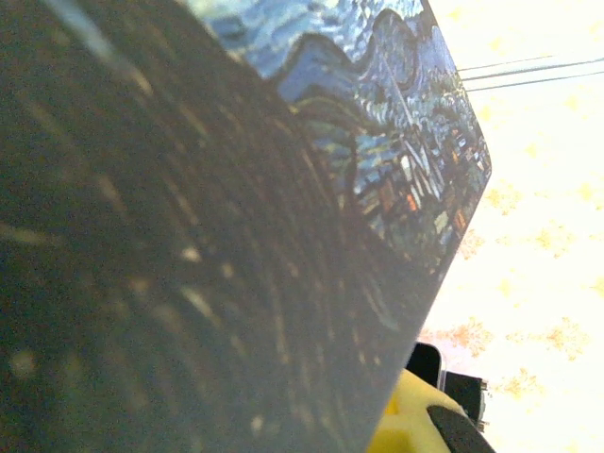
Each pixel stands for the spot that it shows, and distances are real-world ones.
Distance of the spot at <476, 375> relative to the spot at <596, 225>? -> approx. 280 millimeters
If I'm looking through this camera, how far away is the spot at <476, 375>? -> approx. 535 millimeters
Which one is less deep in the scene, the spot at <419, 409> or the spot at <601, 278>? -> the spot at <419, 409>
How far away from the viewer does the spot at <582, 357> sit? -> approx. 505 millimeters
